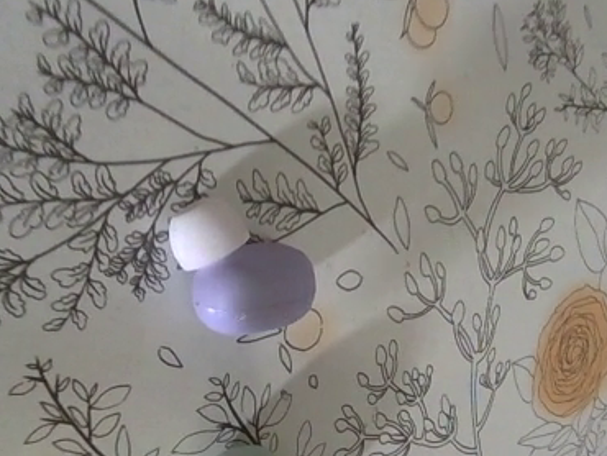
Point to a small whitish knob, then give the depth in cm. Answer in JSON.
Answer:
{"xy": [207, 232], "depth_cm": 9.9}

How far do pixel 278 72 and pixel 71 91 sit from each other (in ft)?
0.117

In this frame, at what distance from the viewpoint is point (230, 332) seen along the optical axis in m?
0.106

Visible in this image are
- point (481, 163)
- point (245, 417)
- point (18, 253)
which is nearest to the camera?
point (18, 253)

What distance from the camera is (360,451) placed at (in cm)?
13.8

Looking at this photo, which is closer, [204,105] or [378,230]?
[204,105]

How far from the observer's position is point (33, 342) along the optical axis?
0.097m

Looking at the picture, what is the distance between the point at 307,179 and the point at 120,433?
0.184 feet

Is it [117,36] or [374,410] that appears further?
[374,410]

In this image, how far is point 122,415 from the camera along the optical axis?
10.6 cm

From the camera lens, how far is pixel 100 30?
96mm

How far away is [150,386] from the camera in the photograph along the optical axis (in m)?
0.108

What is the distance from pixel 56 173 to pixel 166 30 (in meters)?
0.028

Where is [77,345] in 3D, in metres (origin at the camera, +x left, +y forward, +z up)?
(0.036, 0.100, -0.019)

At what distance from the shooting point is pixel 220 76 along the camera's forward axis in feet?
0.355

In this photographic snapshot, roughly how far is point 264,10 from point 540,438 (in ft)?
0.453

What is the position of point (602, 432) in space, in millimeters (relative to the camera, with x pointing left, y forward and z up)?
(-94, 196, -64)

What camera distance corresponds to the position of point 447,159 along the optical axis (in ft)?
0.461
